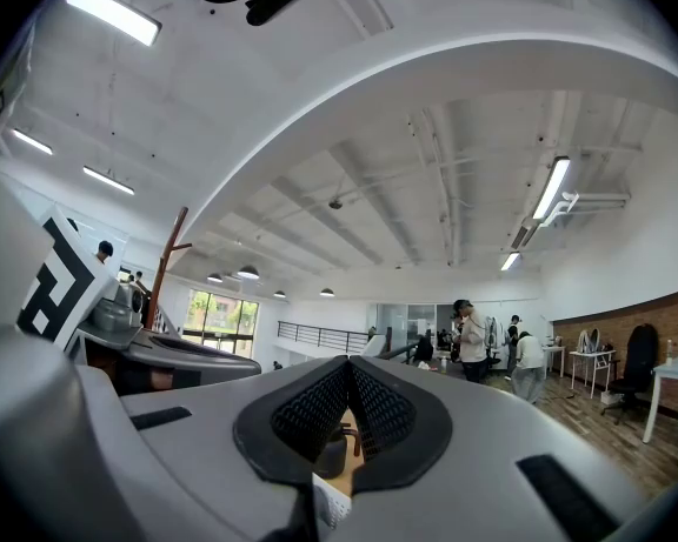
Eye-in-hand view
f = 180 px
The camera's distance to the point at column 359, row 239 comes out to 4.79 meters.
Looking through the camera, the point at column 370, row 220 is about 3.85 meters away.
The range from the camera to the point at column 413, row 119 is 1.56 meters.
Comparing how far the point at column 469, row 188 and the point at column 410, row 231 are from the camera, the farther is the point at column 410, row 231.
The z-distance from the camera to the point at column 326, row 188 is 2.99 meters.
Relative to the camera, the point at column 457, row 236 sits at a depth of 3.40 meters.
